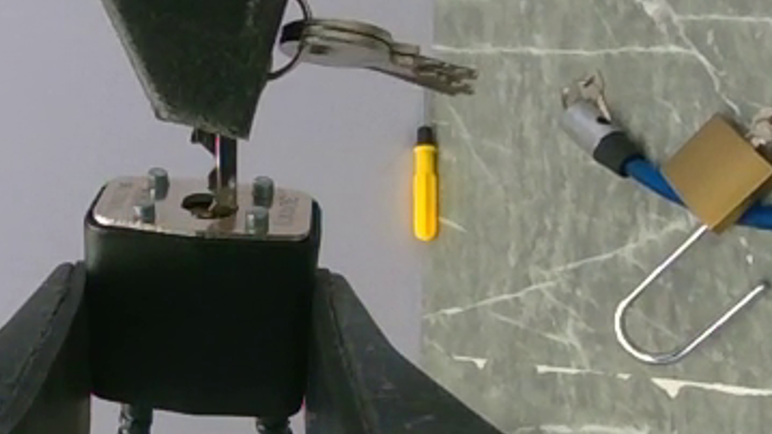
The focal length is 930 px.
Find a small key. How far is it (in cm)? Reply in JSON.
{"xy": [338, 44], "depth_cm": 12.6}
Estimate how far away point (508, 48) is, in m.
0.734
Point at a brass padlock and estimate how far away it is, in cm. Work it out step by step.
Position in the image: (719, 172)
Edge pixels: (685, 206), (749, 142)
Size in pixels = sqrt((749 - 685)**2 + (206 - 142)**2) = 91 px
Physical size ~ 4.6 cm
Depth = focal length * physical size / size in pixels = 930 * 4.6 / 91 = 47.0 cm
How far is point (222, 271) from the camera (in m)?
0.129
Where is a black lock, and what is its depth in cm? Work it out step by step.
Position in the image: (198, 278)
Edge pixels: (188, 413), (207, 184)
Size in pixels = sqrt((207 - 188)**2 + (413 - 184)**2) = 230 px
Physical size ~ 3.4 cm
Depth = focal length * physical size / size in pixels = 930 * 3.4 / 230 = 13.7 cm
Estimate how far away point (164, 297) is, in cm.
13.1
